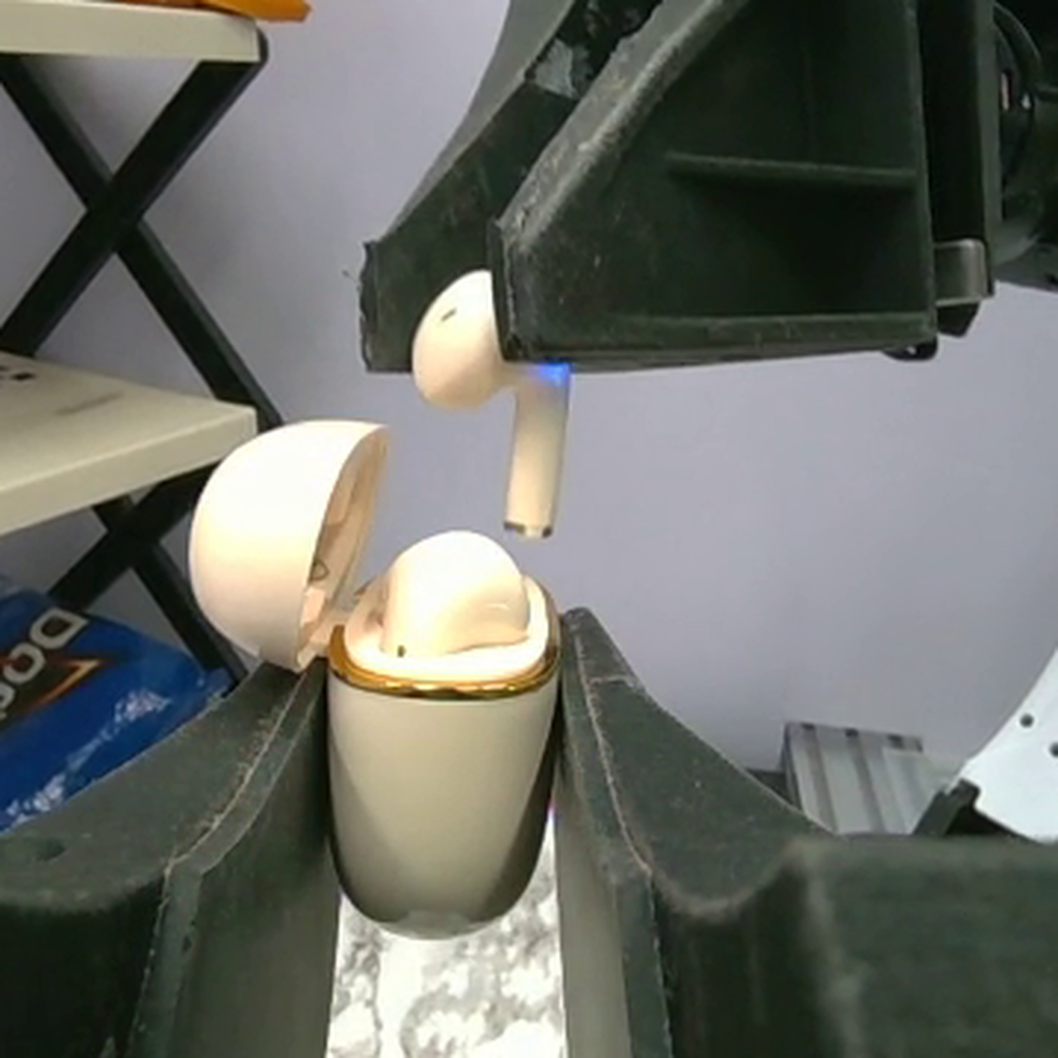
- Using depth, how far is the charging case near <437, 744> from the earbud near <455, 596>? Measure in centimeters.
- 1.4 cm
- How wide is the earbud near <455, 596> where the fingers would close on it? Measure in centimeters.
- 1.4 cm
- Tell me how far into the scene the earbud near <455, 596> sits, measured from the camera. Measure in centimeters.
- 11.1 cm
